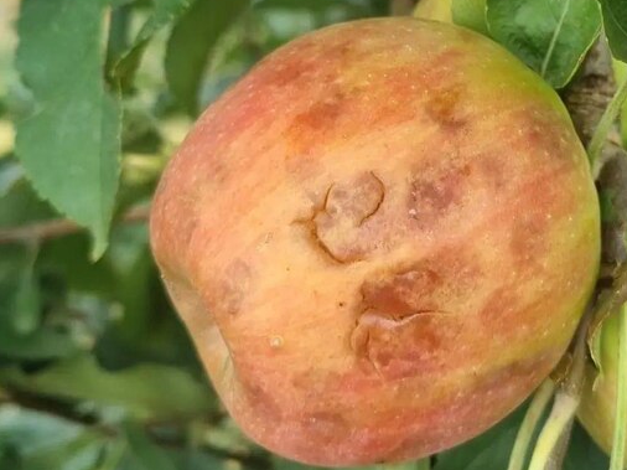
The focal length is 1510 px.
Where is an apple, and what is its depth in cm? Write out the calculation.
Pixel: (377, 241)
Endpoints: (243, 427), (511, 55)
Apparent size = √((511 - 243)² + (427 - 55)²) = 458 px
Physical size ≈ 7.0 cm
Depth = focal length · physical size / apparent size = 1510 · 7.0 / 458 = 23.1 cm
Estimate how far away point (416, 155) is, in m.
0.226
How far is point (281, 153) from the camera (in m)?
0.228
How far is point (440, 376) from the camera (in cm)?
22.8
